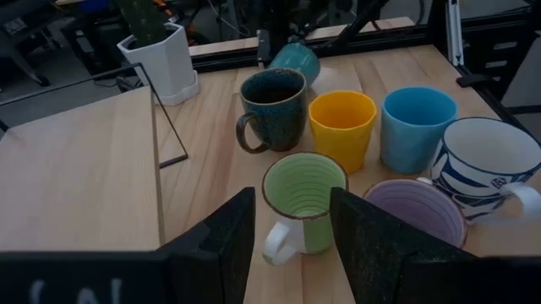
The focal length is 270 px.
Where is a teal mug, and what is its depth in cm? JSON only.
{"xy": [296, 57], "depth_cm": 52.2}
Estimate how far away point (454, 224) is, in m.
0.232
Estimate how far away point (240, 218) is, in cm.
7.7
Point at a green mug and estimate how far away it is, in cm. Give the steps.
Position in the image: (301, 177)
Endpoints: (304, 152), (305, 253)
Span in pixels = √((305 - 304)² + (253 - 152)²) = 101 px
Actual span ≈ 11.2 cm
Depth = focal length · actual span / span in pixels = 270 · 11.2 / 101 = 29.9 cm
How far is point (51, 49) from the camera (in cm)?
365.9
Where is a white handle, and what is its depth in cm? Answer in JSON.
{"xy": [273, 249], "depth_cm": 25.7}
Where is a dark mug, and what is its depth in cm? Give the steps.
Position in the image: (273, 89)
Endpoints: (271, 69), (271, 149)
Span in pixels = 149 - 69 = 80 px
Actual span ≈ 12.5 cm
Depth = focal length · actual span / span in pixels = 270 · 12.5 / 80 = 42.2 cm
